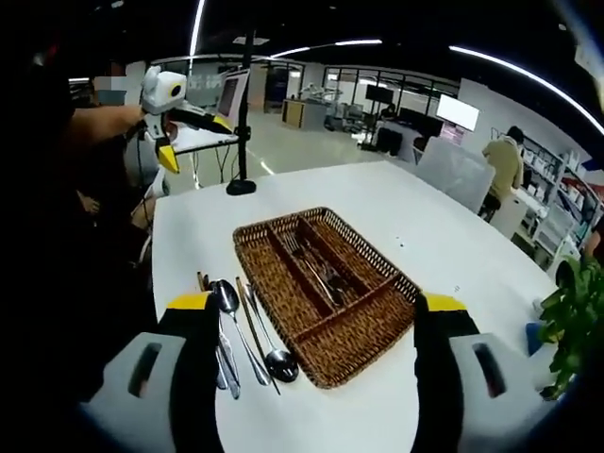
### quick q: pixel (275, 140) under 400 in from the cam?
yes

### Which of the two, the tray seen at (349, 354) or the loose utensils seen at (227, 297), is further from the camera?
loose utensils

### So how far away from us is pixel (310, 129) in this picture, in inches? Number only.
193.2

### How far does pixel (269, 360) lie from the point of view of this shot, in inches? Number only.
9.0

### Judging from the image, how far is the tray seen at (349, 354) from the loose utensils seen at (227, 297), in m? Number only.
0.229

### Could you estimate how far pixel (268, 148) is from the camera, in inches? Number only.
130.1

